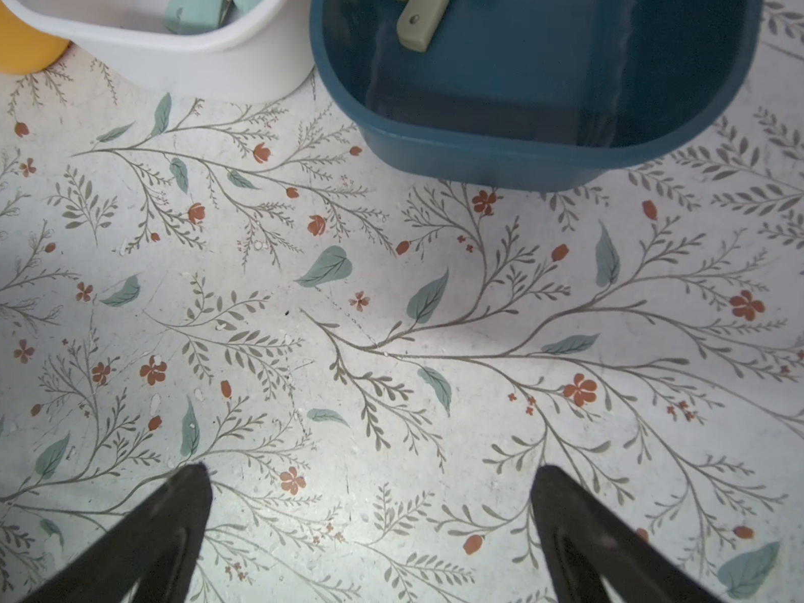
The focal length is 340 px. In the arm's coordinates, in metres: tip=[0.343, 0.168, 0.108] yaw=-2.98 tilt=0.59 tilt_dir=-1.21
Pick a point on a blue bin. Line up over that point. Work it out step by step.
Blue bin: at (553, 89)
Spot straight below the gripper: (395, 412)
Gap right in the image ≈ 0.088 m
Gap up in the image ≈ 0.167 m
Image right, in the arm's axes = (cos(yaw), sin(yaw)) = (cos(-2.98), sin(-2.98)) = (-0.987, -0.161)
Image up, in the arm's axes = (-sin(yaw), cos(yaw)) = (0.161, -0.987)
Move = gap right × image right + gap up × image up = 0.088 × (-0.987, -0.161) + 0.167 × (0.161, -0.987) = (-0.060, -0.179) m
New position = tip + move = (0.343, 0.168) + (-0.060, -0.179) = (0.283, -0.011) m
Distance to move = √((-0.060)² + (-0.179)²) = 0.189 m
Lined up before the move (within 0.02 m)? 0.189 ≥ 0.02, so no
